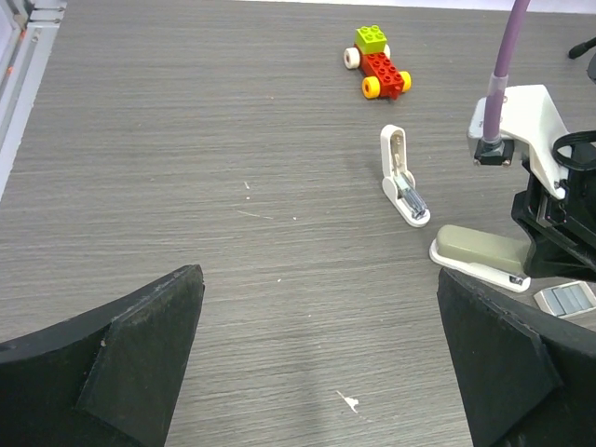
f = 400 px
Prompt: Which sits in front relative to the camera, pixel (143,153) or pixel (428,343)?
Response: pixel (428,343)

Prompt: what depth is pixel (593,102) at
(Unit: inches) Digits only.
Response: 22.2

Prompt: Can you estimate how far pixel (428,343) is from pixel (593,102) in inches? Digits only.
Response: 18.7

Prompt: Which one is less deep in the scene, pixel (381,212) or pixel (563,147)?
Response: pixel (563,147)

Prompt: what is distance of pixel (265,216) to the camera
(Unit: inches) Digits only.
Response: 16.8

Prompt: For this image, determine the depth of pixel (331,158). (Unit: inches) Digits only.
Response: 18.6

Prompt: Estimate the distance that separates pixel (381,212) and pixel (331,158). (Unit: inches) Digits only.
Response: 3.6

